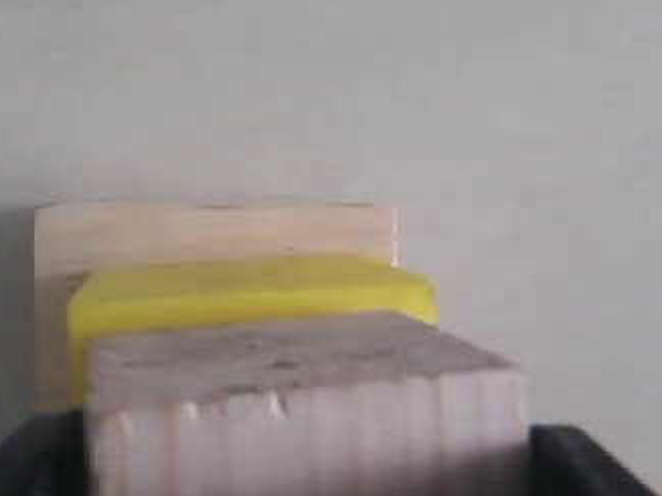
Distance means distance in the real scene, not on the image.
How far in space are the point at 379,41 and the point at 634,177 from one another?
0.091 meters

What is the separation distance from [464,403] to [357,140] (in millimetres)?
193

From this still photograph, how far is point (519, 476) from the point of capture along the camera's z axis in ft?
0.373

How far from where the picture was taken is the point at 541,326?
1.030 ft

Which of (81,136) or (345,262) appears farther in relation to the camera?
(81,136)

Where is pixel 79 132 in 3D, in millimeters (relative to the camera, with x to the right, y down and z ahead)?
(-73, -33, 287)

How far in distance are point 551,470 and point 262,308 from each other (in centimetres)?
6.4

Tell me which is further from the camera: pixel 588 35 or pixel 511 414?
pixel 588 35

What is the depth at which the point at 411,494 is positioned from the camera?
0.111 meters

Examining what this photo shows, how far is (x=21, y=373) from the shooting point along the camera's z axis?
0.951 ft

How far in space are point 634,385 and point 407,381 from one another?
22.7cm

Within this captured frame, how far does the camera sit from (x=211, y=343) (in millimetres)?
140

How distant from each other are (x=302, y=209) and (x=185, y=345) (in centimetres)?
8.9

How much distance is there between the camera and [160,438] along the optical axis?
0.343ft

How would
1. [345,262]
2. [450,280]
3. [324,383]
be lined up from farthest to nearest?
[450,280] > [345,262] > [324,383]

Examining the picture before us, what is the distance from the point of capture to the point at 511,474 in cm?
11.4

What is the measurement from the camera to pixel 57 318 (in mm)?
214

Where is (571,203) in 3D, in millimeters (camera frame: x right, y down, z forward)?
(75, -14, 312)

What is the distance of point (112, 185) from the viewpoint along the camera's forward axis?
28.9 cm

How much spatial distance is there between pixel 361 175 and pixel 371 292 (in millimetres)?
139

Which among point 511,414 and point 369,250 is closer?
point 511,414

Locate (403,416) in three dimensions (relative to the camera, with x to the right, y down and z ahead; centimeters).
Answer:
(0.8, 1.9, 11.2)

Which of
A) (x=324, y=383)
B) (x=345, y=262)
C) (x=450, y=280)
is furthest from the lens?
(x=450, y=280)
